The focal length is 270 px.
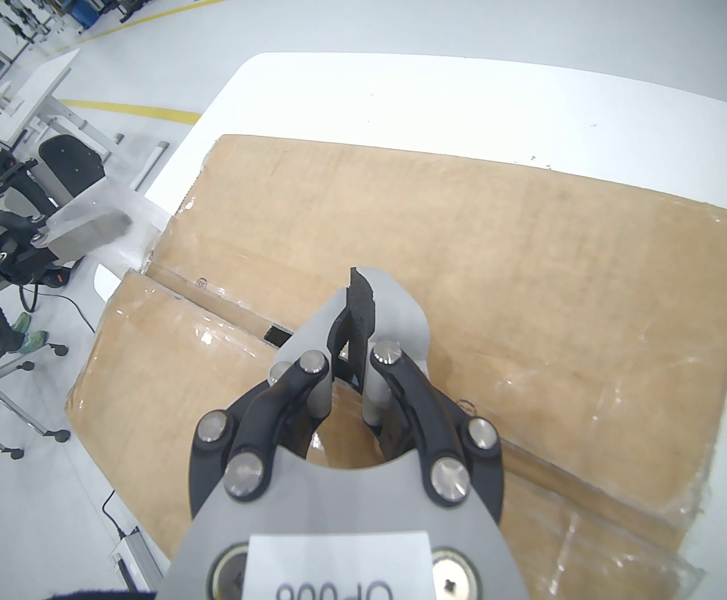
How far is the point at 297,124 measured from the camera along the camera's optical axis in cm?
43.7

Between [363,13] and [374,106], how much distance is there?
5.857 ft

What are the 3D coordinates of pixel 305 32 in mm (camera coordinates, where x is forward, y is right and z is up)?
(1646, -304, 1673)

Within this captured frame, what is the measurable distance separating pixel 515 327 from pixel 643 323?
4.2 cm

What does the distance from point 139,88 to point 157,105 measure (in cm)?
52.1

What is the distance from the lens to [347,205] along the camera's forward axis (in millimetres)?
149

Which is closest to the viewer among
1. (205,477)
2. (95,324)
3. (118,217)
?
(205,477)

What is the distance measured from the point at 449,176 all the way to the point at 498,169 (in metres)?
0.023

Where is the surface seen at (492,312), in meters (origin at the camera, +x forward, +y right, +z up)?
(0.109, 0.056, -0.008)

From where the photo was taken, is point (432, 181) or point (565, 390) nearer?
point (565, 390)

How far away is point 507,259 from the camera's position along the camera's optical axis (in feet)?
0.367

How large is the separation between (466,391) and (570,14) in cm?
184.9

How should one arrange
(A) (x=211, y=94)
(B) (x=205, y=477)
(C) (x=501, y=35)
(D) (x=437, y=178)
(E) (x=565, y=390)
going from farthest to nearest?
(A) (x=211, y=94) > (C) (x=501, y=35) > (D) (x=437, y=178) > (E) (x=565, y=390) > (B) (x=205, y=477)

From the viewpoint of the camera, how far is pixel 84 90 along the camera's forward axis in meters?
2.597

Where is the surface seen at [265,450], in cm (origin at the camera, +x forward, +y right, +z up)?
(6.1, -2.0, -3.6)

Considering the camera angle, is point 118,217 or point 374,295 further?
point 118,217

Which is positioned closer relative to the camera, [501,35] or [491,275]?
[491,275]

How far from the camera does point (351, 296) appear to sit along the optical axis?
0.375 ft

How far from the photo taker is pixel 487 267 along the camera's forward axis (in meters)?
0.114

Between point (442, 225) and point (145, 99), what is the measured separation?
295.7cm

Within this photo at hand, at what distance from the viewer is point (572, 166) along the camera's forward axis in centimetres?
27.0

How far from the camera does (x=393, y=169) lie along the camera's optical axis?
14.6cm

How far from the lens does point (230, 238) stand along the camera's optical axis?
0.173 metres
